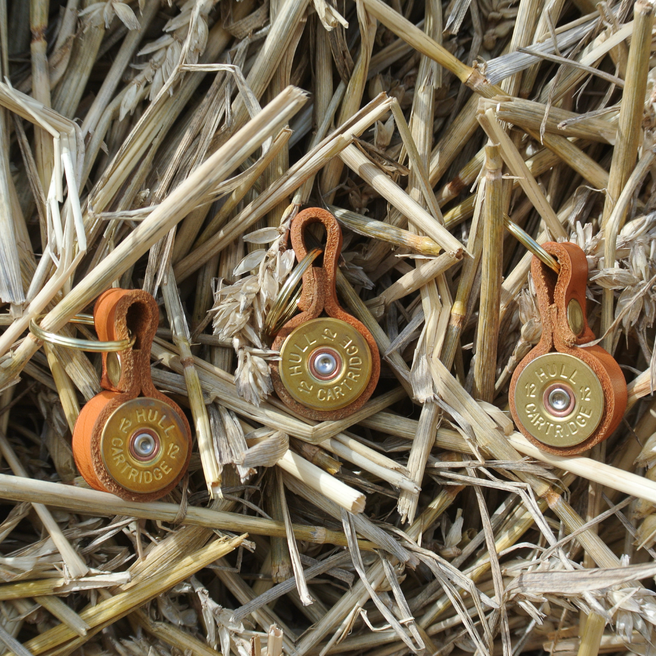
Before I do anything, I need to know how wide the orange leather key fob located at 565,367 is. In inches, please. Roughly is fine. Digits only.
1
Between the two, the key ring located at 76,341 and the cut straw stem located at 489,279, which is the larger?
cut straw stem
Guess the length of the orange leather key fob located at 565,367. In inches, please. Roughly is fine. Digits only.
2
